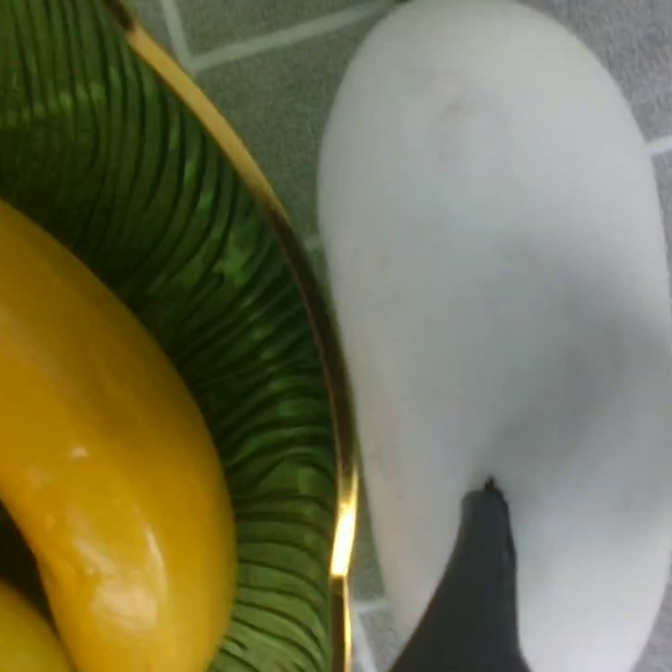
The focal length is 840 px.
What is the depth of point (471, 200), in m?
0.131
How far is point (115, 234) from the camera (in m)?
0.170
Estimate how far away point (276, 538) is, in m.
0.170
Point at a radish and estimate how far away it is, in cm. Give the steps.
Pixel: (501, 262)
Endpoints: (343, 345), (671, 327)
Span in the image = sqrt((671 - 343)^2 + (345 - 327)^2) = 328 px
True span ≈ 5.5 cm
Depth = focal length * true span / span in the image = 840 * 5.5 / 328 = 14.1 cm
